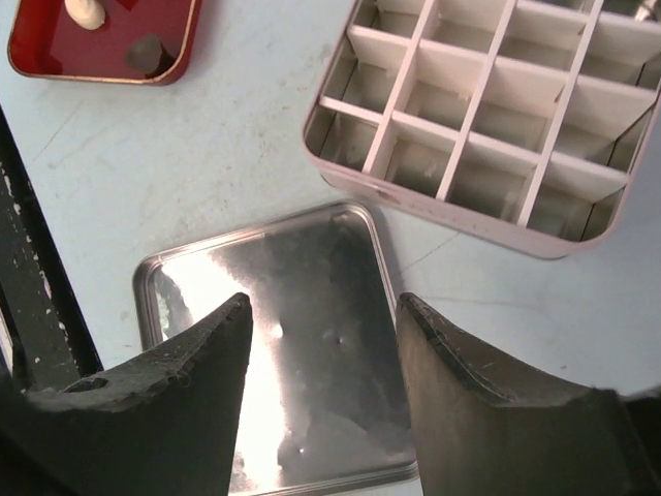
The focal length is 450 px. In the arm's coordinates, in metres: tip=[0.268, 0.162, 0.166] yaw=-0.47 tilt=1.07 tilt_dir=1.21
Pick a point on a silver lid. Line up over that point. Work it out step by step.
Silver lid: at (294, 258)
Spot straight below the gripper: (372, 314)
Gap right in the picture ≈ -0.054 m
Gap up in the picture ≈ 0.040 m
Picture right, in the arm's axes = (cos(yaw), sin(yaw)) = (cos(-0.47), sin(-0.47)) = (0.892, -0.453)
Picture up, in the arm's axes = (-sin(yaw), cos(yaw)) = (0.453, 0.892)
Move = gap right × picture right + gap up × picture up = -0.054 × (0.892, -0.453) + 0.040 × (0.453, 0.892) = (-0.030, 0.060) m
Target = tip + move = (0.268, 0.162) + (-0.030, 0.060) = (0.238, 0.222) m
Distance to move = √((-0.030)² + 0.060²) = 0.067 m
Lined up to begin with (within 0.02 m)? 0.067 ≥ 0.02, so no
